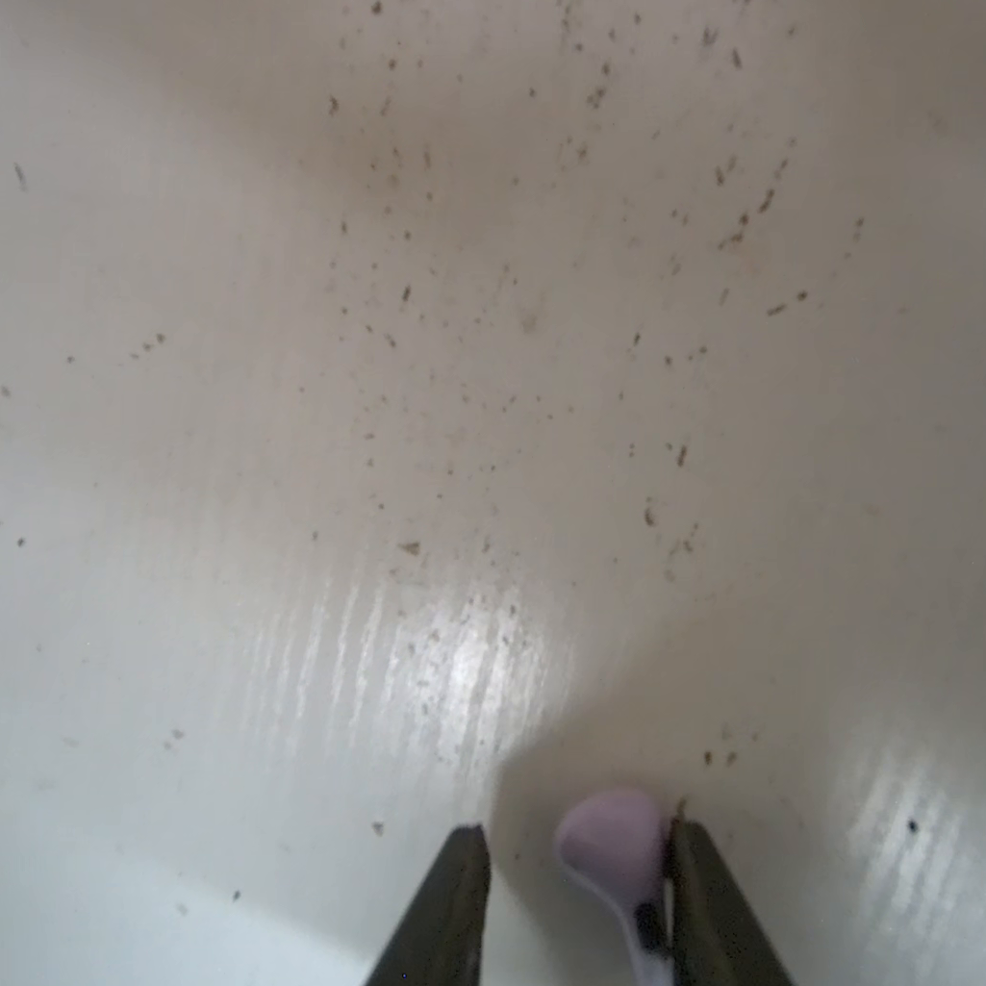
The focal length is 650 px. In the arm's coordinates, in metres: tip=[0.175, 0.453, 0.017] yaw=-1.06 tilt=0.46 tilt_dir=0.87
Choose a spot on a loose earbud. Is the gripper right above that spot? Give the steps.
Loose earbud: at (603, 842)
Where the gripper would land: (569, 858)
Error right in the image ≈ 0.005 m
Error up in the image ≈ 0.003 m
Image right, in the arm's axes = (cos(yaw), sin(yaw)) = (cos(-1.06), sin(-1.06)) = (0.489, -0.872)
Image up, in the arm's axes = (-sin(yaw), cos(yaw)) = (0.872, 0.489)
Move = error right × image right + error up × image up = 0.005 × (0.489, -0.872) + 0.003 × (0.872, 0.489) = (0.005, -0.003) m
New position = tip + move = (0.175, 0.453) + (0.005, -0.003) = (0.180, 0.450) m
Distance to move = √(0.005² + (-0.003)²) = 0.006 m
Lined up (within 0.02 m)? 0.006 < 0.02, so yes
